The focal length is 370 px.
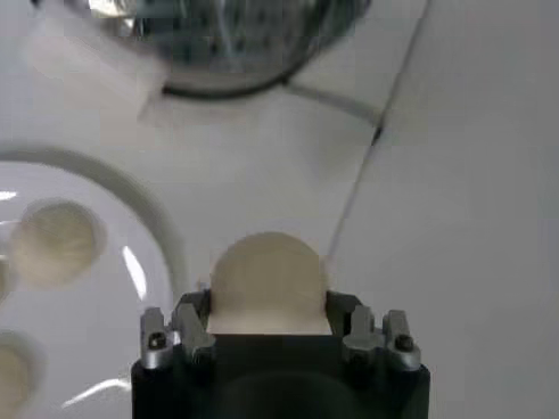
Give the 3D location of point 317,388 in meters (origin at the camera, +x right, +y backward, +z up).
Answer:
(0.013, -0.131, -0.062)

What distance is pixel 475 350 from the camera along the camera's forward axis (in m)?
0.545

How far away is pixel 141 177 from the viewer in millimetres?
458

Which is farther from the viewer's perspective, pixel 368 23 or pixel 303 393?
pixel 368 23

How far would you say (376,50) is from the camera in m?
0.611

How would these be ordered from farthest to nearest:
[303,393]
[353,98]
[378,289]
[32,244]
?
[353,98]
[378,289]
[32,244]
[303,393]

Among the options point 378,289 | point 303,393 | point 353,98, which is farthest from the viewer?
point 353,98

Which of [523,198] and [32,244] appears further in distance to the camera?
[523,198]

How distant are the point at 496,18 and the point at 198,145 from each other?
1.446ft

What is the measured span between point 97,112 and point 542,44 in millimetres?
567

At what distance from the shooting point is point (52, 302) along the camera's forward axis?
416 mm

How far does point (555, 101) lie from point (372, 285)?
333 millimetres

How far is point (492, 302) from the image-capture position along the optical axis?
0.551 meters

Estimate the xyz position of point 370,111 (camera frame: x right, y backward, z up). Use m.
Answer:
(0.145, -0.613, 0.158)

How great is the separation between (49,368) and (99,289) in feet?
0.352

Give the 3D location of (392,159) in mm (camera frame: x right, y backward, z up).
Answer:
(163, -560, 72)

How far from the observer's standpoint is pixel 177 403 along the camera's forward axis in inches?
4.92

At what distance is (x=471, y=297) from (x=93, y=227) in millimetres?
509

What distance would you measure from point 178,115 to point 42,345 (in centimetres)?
32.3

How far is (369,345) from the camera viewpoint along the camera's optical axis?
0.504ft

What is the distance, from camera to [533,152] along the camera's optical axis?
51.3cm

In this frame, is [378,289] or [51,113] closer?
[51,113]

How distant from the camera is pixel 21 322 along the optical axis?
0.403m
